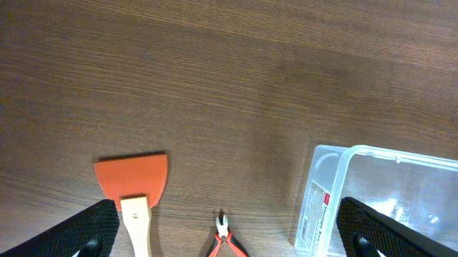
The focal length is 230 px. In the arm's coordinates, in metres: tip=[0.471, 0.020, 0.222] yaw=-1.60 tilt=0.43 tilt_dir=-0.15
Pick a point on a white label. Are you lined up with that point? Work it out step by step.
White label: at (318, 197)
Where the gripper would land: (220, 148)
Offset right in the picture ≈ 0.120 m
Offset up in the picture ≈ -0.054 m
Picture right, in the arm's axes = (cos(yaw), sin(yaw)) = (cos(-1.60), sin(-1.60)) = (-0.029, -1.000)
Picture up, in the arm's axes = (-sin(yaw), cos(yaw)) = (1.000, -0.029)
Move = offset right × picture right + offset up × picture up = 0.120 × (-0.029, -1.000) + (-0.054) × (1.000, -0.029) = (-0.057, -0.118) m
New position = tip + move = (0.471, 0.020) + (-0.057, -0.118) = (0.414, -0.098) m
Distance to move = √((-0.057)² + (-0.118)²) = 0.131 m
Lined up (within 0.02 m)? 0.131 ≥ 0.02, so no
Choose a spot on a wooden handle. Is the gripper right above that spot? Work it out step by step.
Wooden handle: at (136, 210)
Where the gripper would land: (220, 148)
Offset right in the picture ≈ -0.112 m
Offset up in the picture ≈ -0.082 m
Picture right, in the arm's axes = (cos(yaw), sin(yaw)) = (cos(-1.60), sin(-1.60)) = (-0.029, -1.000)
Picture up, in the arm's axes = (-sin(yaw), cos(yaw)) = (1.000, -0.029)
Move = offset right × picture right + offset up × picture up = -0.112 × (-0.029, -1.000) + (-0.082) × (1.000, -0.029) = (-0.079, 0.114) m
New position = tip + move = (0.471, 0.020) + (-0.079, 0.114) = (0.392, 0.134) m
Distance to move = √((-0.079)² + 0.114²) = 0.139 m
Lined up (within 0.02 m)? 0.139 ≥ 0.02, so no
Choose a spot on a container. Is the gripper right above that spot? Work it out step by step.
Container: at (403, 182)
Where the gripper would land: (220, 148)
Offset right in the picture ≈ 0.274 m
Offset up in the picture ≈ -0.052 m
Picture right, in the arm's axes = (cos(yaw), sin(yaw)) = (cos(-1.60), sin(-1.60)) = (-0.029, -1.000)
Picture up, in the arm's axes = (-sin(yaw), cos(yaw)) = (1.000, -0.029)
Move = offset right × picture right + offset up × picture up = 0.274 × (-0.029, -1.000) + (-0.052) × (1.000, -0.029) = (-0.060, -0.272) m
New position = tip + move = (0.471, 0.020) + (-0.060, -0.272) = (0.411, -0.252) m
Distance to move = √((-0.060)² + (-0.272)²) = 0.279 m
Lined up (within 0.02 m)? 0.279 ≥ 0.02, so no
